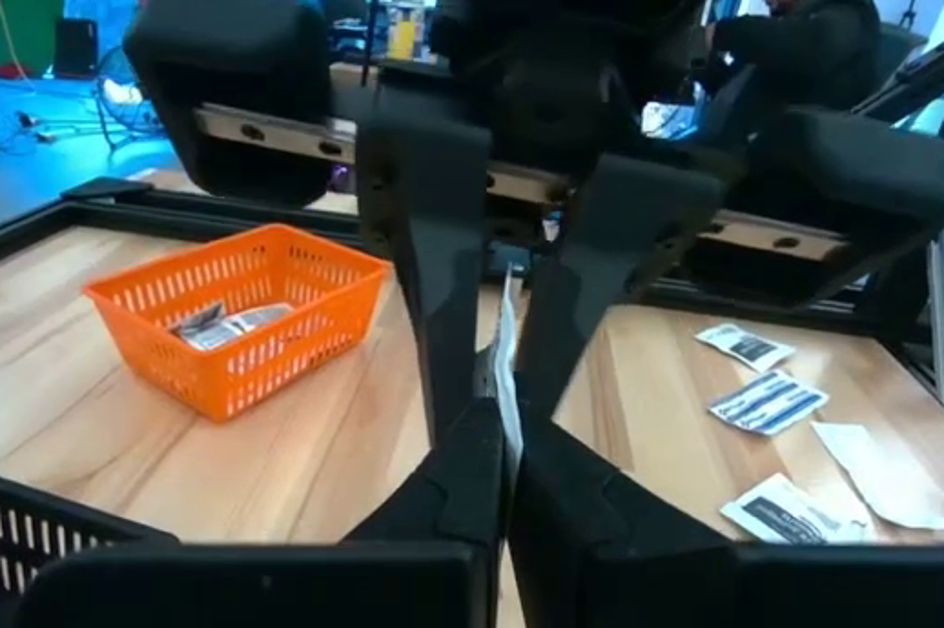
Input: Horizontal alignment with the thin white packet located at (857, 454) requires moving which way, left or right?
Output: Should be right.
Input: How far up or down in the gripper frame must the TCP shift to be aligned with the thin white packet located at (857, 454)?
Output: A correction of 0.144 m down.
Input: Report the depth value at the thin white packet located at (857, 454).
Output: It's 0.364 m away.
